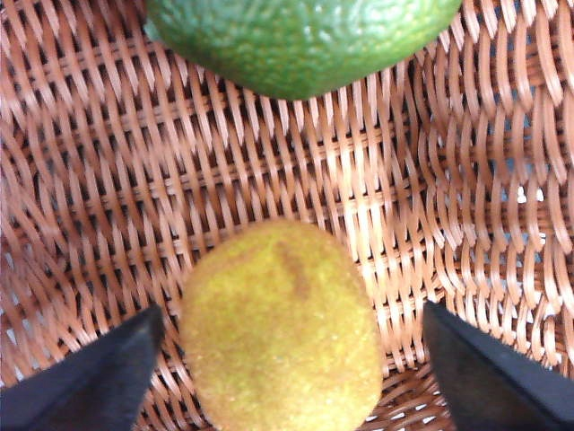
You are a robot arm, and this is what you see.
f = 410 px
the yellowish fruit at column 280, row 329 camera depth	103 millimetres
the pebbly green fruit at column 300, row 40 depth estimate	91 millimetres
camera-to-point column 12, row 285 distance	123 millimetres
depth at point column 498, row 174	120 millimetres
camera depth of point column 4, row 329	118 millimetres
